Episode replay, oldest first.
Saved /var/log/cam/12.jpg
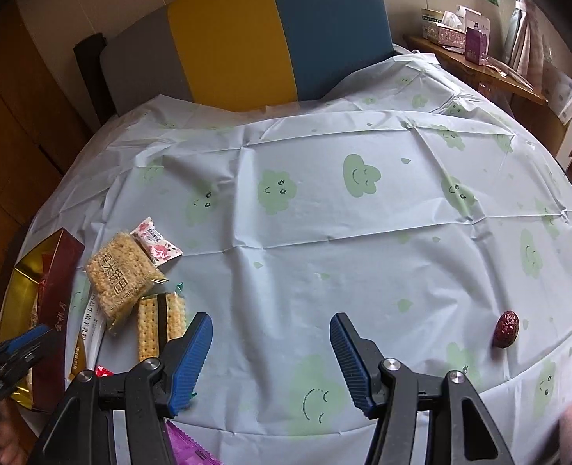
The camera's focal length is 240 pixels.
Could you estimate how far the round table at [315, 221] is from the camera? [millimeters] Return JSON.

{"result_mm": 234}

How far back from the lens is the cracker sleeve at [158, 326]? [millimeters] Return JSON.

{"result_mm": 175}

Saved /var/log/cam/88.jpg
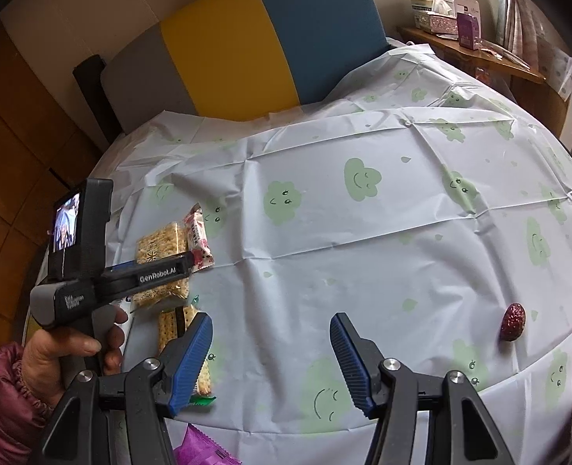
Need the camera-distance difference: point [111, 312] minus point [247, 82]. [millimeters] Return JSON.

{"result_mm": -579}

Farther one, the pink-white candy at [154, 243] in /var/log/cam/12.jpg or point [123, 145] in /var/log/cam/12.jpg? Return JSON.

{"result": "point [123, 145] in /var/log/cam/12.jpg"}

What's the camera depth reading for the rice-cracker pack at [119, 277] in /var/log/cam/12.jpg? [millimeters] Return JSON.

{"result_mm": 200}

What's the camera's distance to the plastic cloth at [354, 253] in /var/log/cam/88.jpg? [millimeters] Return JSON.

{"result_mm": 218}

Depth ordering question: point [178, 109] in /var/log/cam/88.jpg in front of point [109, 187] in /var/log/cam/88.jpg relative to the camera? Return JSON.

{"result": false}

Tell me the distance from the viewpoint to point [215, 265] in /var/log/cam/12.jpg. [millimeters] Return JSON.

{"result_mm": 222}

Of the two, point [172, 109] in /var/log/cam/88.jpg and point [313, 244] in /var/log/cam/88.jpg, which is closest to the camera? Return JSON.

{"result": "point [313, 244] in /var/log/cam/88.jpg"}

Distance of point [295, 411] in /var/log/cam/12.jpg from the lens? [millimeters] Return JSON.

{"result_mm": 139}

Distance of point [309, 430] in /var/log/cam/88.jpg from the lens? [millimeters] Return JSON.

{"result_mm": 137}

